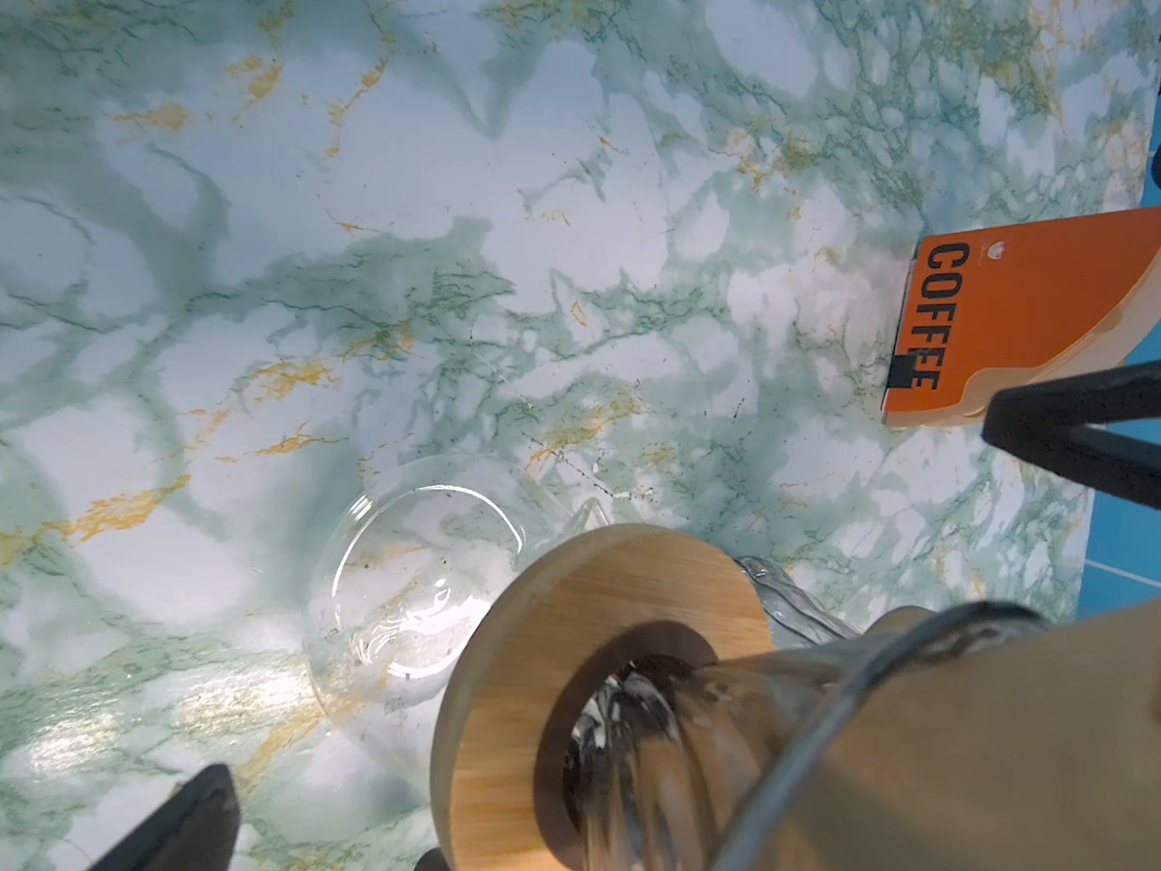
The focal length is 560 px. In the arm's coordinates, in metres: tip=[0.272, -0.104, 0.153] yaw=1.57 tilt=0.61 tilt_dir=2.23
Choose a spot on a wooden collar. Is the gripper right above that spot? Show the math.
Wooden collar: at (531, 691)
Where the gripper would land: (445, 721)
Error right in the picture ≈ 0.019 m
Error up in the picture ≈ 0.003 m
Picture right, in the arm's axes = (cos(yaw), sin(yaw)) = (cos(1.57), sin(1.57)) = (0.001, 1.000)
Picture up, in the arm's axes = (-sin(yaw), cos(yaw)) = (-1.000, 0.001)
Move = error right · picture right + error up · picture up = 0.019 · (0.001, 1.000) + 0.003 · (-1.000, 0.001) = (-0.003, 0.019) m
Goal = tip + move = (0.272, -0.104) + (-0.003, 0.019) = (0.269, -0.085) m
Distance to move = √((-0.003)² + 0.019²) = 0.019 m
Lined up (within 0.02 m)? 0.019 < 0.02, so yes
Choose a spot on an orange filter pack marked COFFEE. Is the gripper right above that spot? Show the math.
Orange filter pack marked COFFEE: at (1030, 306)
Where the gripper would land: (445, 721)
Error right in the picture ≈ 0.380 m
Error up in the picture ≈ 0.112 m
Picture right, in the arm's axes = (cos(yaw), sin(yaw)) = (cos(1.57), sin(1.57)) = (0.001, 1.000)
Picture up, in the arm's axes = (-sin(yaw), cos(yaw)) = (-1.000, 0.001)
Move = error right · picture right + error up · picture up = 0.380 · (0.001, 1.000) + 0.112 · (-1.000, 0.001) = (-0.112, 0.380) m
Goal = tip + move = (0.272, -0.104) + (-0.112, 0.380) = (0.160, 0.276) m
Distance to move = √((-0.112)² + 0.380²) = 0.396 m
Lined up (within 0.02 m)? 0.396 ≥ 0.02, so no
